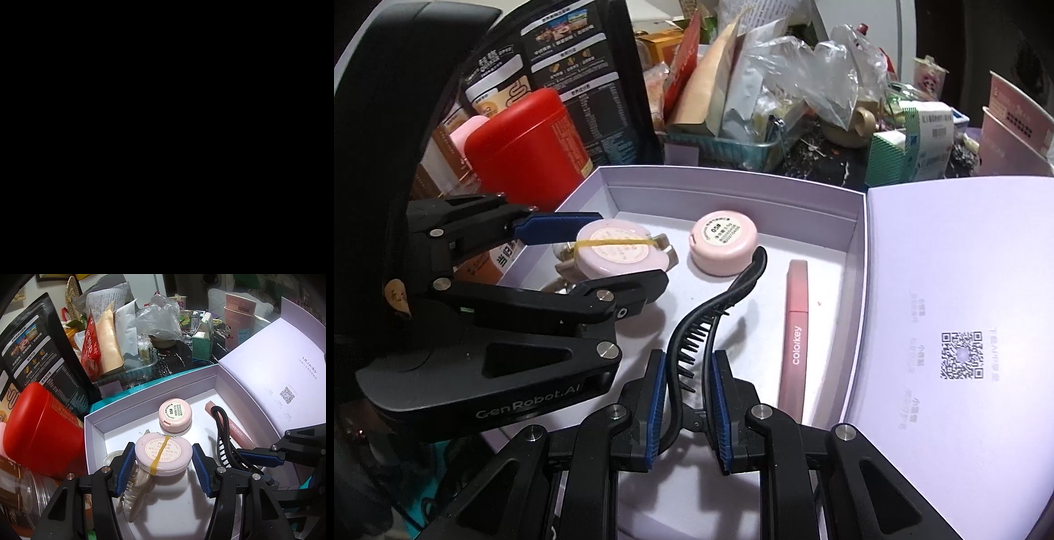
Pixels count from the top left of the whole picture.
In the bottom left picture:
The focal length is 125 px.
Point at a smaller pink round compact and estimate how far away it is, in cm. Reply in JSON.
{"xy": [174, 417], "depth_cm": 17.3}
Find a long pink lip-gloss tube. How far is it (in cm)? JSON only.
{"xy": [232, 426], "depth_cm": 16.1}
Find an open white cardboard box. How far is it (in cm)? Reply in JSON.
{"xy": [114, 415], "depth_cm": 17.7}
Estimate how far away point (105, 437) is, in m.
0.196
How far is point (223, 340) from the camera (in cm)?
34.8
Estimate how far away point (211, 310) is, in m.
0.514
